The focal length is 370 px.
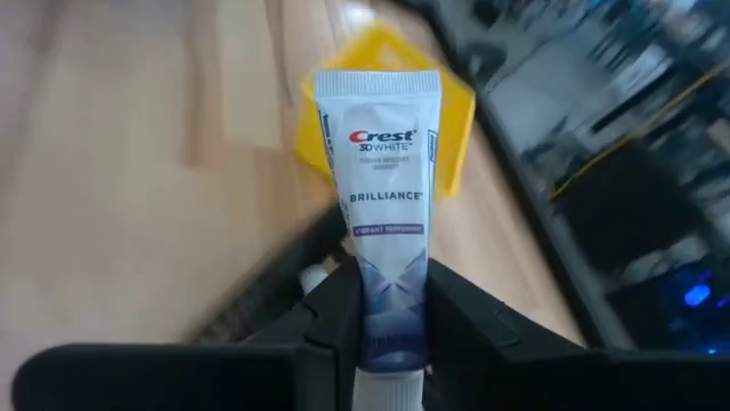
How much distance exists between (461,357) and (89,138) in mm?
211

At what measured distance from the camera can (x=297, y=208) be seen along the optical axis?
0.238 meters

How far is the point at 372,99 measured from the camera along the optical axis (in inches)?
3.64

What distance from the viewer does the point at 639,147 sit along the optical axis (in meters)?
1.823

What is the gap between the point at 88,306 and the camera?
15.4cm

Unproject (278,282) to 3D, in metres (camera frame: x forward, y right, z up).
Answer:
(0.161, -0.036, -0.033)

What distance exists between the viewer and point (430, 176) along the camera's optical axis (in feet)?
0.304

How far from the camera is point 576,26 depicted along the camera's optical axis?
3463mm

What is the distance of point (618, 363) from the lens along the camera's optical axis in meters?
0.034

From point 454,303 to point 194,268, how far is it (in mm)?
149

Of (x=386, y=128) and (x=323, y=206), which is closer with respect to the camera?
(x=386, y=128)

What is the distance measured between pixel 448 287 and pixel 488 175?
33.0 cm

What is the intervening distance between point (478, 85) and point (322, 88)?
41.5 centimetres

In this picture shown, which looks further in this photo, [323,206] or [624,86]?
[624,86]

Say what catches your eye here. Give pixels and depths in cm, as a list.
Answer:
- small white toothpaste tube (382, 217): 9.0 cm

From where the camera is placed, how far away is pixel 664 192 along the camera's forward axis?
177.6cm

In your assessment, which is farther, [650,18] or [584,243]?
[650,18]

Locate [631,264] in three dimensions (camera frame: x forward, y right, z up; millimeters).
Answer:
(2061, 1510, -320)
